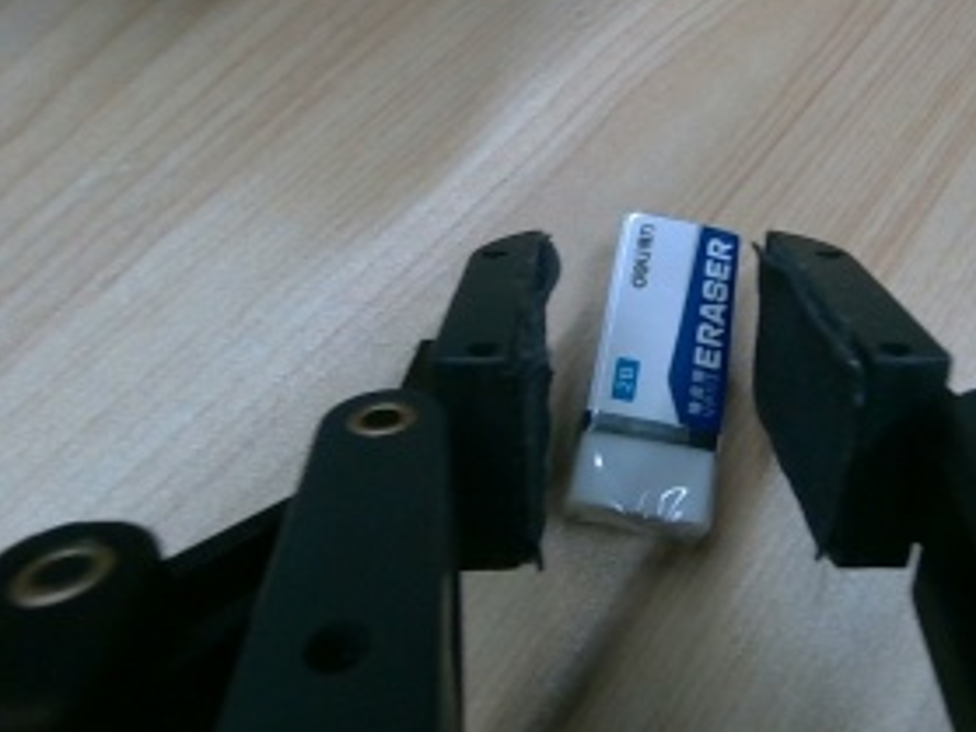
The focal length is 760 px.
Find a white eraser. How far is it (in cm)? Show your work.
Pixel: (655, 408)
Edge pixels: (636, 525), (695, 227)
Size in the image = √((695 - 636)² + (525 - 227)²) = 304 px
True size ≈ 4.3 cm
Depth = focal length × true size / size in the image = 760 × 4.3 / 304 = 10.8 cm
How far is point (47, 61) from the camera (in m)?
0.126
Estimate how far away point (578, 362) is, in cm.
11.2
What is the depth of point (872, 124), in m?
0.136
